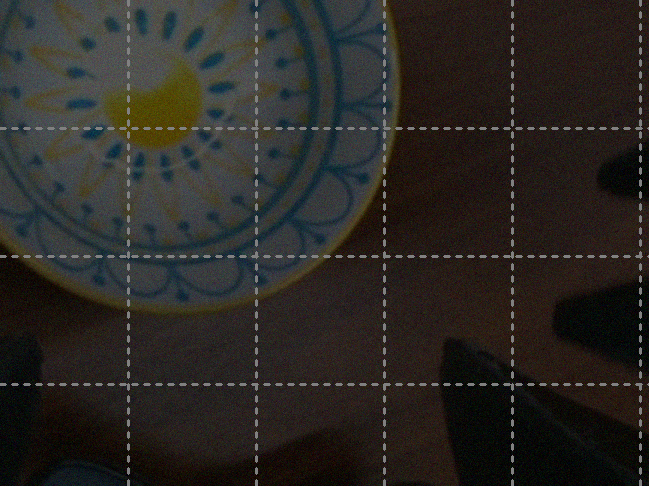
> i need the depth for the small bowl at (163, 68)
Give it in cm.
21.2cm
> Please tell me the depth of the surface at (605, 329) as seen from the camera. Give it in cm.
18.8cm
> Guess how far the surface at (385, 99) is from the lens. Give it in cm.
20.1cm
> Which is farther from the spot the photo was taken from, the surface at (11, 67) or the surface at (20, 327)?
the surface at (20, 327)
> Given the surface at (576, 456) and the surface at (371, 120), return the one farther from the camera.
the surface at (371, 120)
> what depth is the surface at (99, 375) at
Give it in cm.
22.4cm
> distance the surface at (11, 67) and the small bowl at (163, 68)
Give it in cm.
4.7cm
